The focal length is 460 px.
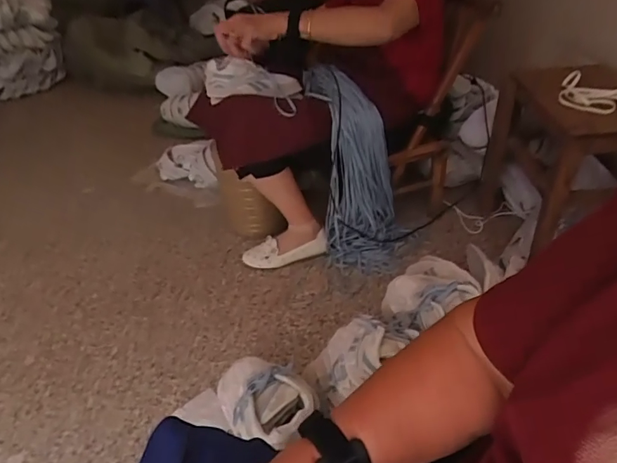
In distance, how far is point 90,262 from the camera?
4.416 ft

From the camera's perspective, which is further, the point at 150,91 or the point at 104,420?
the point at 150,91

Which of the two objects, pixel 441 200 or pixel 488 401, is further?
pixel 441 200

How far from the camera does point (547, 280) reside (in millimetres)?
310

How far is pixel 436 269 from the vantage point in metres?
0.991

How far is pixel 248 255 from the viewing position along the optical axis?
1232 millimetres

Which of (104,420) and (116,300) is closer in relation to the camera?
(104,420)

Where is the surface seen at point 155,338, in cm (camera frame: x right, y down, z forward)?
(-35.4, 24.9, 111.3)

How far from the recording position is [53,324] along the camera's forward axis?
1.177m

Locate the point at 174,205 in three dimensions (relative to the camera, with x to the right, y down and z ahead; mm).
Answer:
(-422, -84, 1503)

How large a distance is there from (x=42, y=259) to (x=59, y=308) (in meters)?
0.212

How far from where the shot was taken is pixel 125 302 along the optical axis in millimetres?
1215

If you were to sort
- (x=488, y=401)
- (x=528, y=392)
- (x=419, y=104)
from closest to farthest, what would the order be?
(x=528, y=392)
(x=488, y=401)
(x=419, y=104)

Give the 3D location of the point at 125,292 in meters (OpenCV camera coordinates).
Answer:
(-0.471, 0.159, 1.242)

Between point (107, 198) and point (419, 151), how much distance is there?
1004 millimetres

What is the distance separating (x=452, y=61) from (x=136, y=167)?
1.180 m

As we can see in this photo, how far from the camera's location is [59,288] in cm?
127.0

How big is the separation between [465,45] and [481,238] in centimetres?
49.3

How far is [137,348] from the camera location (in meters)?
1.095

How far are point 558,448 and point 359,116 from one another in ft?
3.040

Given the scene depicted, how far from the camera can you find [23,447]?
0.930 meters

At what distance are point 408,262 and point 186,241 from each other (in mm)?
638

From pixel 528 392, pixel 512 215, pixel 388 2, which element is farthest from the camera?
pixel 512 215
